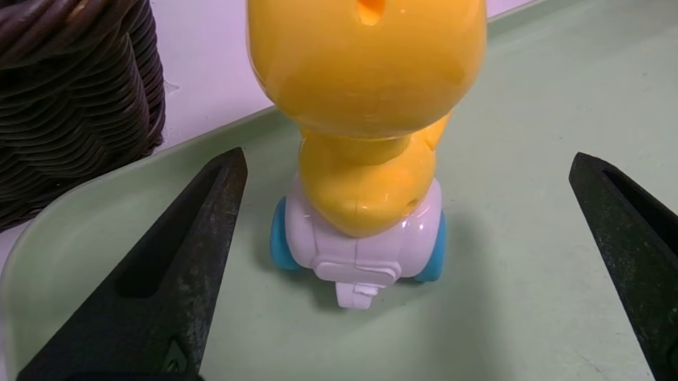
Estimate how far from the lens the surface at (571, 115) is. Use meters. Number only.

0.186

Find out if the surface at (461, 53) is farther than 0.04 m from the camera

yes

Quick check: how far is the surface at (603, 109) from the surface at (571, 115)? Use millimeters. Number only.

16

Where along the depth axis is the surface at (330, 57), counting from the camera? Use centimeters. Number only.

7.3

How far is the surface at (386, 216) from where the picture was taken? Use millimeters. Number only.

118

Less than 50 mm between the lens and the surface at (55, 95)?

no

